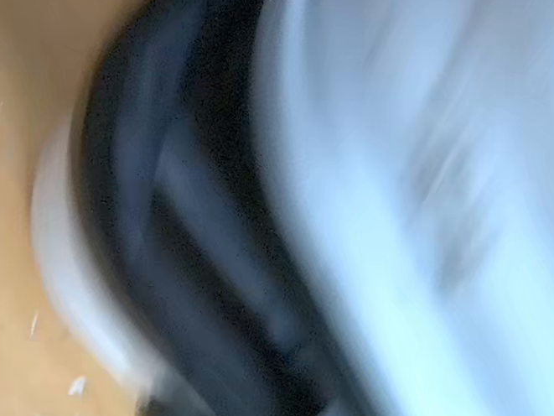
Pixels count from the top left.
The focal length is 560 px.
What distance is point 36,289 from the camera at?
23.2 cm from the camera.

Would point 42,174 be more than 55 cm from the camera in this shot? (yes/no)
No.

Check: point 18,409 nearer than 50 cm to camera? (yes/no)
Yes.

Straight-line distance, point 83,411 to point 15,206?
I'd say 9.3 cm.

For this image, determine the depth of point 15,206.
I'd estimate 22.9 cm.

Camera-to-point 92,12 range?
Point 92,12 sits about 26.0 cm away.

If I'm looking through this camera, how far away is point 12,122?
Its depth is about 23.2 cm.

